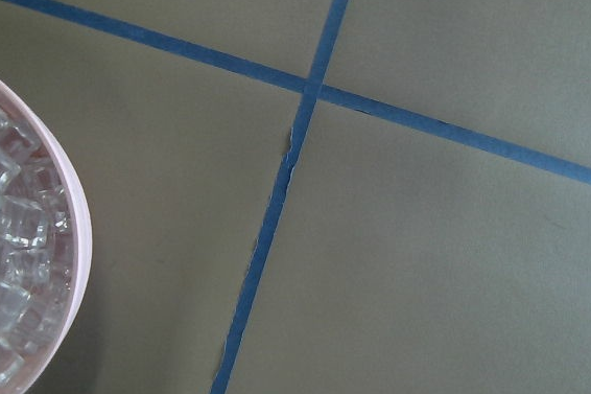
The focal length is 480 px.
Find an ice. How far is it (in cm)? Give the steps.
Location: (24, 219)
Edges: (18, 247), (28, 201)
Size in the image = sqrt((28 - 18)^2 + (247 - 201)^2) = 47 px
Real size: about 2.6 cm
Distance = focal length * real size / size in the image = 480 * 2.6 / 47 = 26.6 cm
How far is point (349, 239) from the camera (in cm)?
32.4
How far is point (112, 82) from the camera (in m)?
0.317
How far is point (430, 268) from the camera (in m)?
0.325
